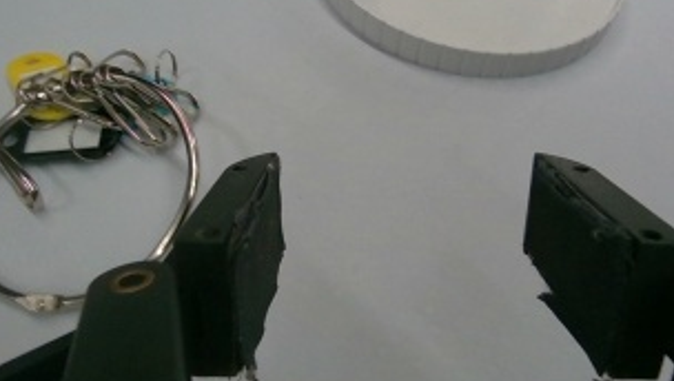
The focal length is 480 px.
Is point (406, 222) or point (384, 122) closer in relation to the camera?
point (406, 222)

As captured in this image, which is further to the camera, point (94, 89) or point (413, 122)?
point (413, 122)

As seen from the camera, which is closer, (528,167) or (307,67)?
(528,167)

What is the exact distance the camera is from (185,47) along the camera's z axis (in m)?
0.225

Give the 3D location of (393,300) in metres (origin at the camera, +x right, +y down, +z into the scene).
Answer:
(0.020, 0.038, 0.170)

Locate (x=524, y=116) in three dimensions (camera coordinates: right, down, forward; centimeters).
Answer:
(8.5, -3.3, 21.1)

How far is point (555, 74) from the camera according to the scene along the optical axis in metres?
0.224

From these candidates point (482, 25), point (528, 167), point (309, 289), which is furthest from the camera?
point (482, 25)

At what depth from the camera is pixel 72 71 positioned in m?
0.187

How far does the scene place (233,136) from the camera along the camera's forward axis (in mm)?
201

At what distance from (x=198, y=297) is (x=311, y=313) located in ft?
0.326

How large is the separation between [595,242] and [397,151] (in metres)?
0.128

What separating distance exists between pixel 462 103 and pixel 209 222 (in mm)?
164

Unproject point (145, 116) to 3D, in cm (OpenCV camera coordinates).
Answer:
(-7.5, -3.0, 19.3)

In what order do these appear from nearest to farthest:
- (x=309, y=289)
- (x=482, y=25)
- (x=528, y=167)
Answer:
(x=309, y=289) < (x=528, y=167) < (x=482, y=25)

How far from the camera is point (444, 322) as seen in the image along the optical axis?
0.167m

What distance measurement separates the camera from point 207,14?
0.236m

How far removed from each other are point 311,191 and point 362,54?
3.07 inches

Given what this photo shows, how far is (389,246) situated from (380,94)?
2.88 inches

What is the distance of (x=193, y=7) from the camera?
238 mm

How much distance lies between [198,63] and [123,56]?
3.4 centimetres

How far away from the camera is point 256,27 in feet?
0.763

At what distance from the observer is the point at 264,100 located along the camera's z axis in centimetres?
21.1
